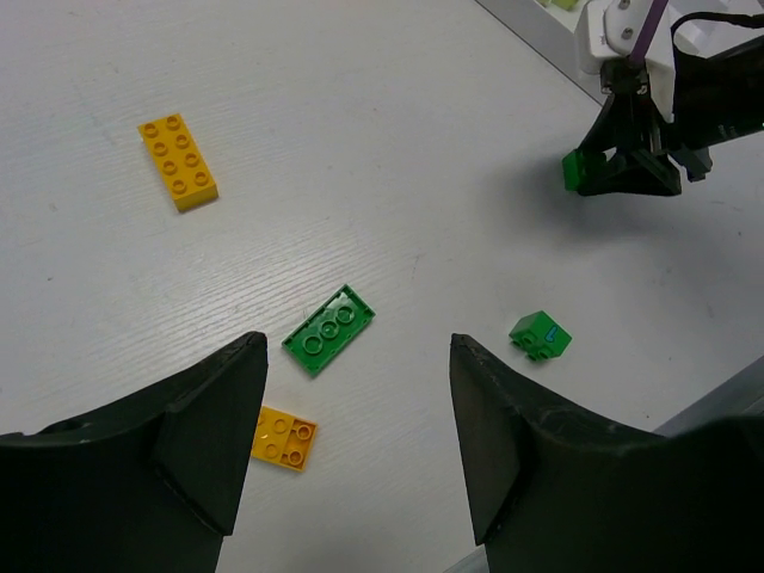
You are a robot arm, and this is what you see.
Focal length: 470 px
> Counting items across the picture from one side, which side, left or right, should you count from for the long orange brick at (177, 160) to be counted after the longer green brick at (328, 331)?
right
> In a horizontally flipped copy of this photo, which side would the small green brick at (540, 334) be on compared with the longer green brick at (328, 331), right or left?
left
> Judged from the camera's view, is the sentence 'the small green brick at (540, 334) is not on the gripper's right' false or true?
false
